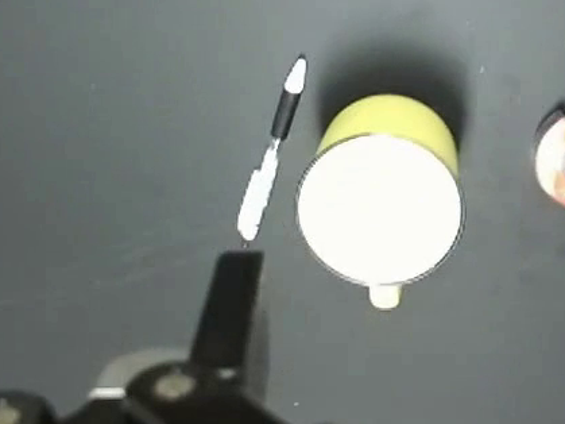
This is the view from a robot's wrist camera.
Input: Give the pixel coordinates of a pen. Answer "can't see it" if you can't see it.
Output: (271, 158)
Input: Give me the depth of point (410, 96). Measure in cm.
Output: Around 61 cm.
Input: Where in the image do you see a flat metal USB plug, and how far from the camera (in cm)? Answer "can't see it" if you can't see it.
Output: can't see it
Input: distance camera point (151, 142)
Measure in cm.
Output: Around 65 cm.
